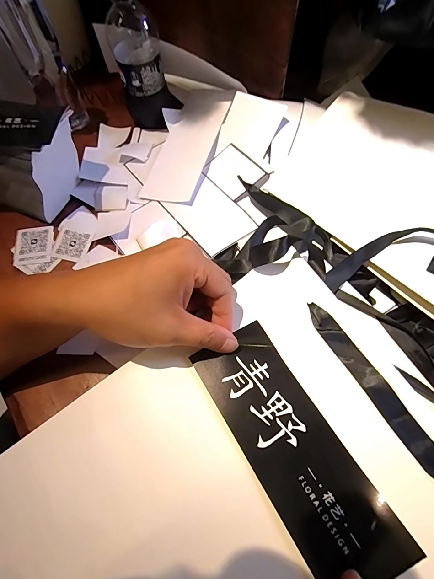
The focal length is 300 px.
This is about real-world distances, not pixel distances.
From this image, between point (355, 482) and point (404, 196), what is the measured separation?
30.8cm

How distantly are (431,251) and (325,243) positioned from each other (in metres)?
0.107

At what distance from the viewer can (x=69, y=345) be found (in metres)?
0.316

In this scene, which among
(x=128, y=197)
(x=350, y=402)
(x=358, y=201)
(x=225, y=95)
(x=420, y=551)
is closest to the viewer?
(x=420, y=551)

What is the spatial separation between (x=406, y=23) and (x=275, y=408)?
0.443m

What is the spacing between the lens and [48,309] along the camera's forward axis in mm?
220

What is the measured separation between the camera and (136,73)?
1.309 feet

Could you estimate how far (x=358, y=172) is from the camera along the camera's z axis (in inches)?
15.02

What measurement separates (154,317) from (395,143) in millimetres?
379

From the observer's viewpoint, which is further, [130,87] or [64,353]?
[130,87]

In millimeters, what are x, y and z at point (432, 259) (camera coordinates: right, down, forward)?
(224, -30, 319)

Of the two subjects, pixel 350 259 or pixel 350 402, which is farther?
pixel 350 259

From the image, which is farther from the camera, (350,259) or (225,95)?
(225,95)

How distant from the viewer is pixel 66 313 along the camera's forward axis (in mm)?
217

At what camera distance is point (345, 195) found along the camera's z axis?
14.56 inches

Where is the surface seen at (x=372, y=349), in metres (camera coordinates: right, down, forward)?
(0.137, 0.054, 0.266)

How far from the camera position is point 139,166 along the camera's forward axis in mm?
433

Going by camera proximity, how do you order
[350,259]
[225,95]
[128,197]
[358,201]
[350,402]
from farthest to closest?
[225,95] > [128,197] > [358,201] > [350,259] > [350,402]

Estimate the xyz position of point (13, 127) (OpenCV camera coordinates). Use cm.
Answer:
(-22.0, -17.4, 33.9)

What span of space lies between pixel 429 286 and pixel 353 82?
35.3 cm

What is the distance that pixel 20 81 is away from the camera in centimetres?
42.3

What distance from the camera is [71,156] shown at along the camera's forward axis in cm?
38.0

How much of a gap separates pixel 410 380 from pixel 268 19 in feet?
1.474
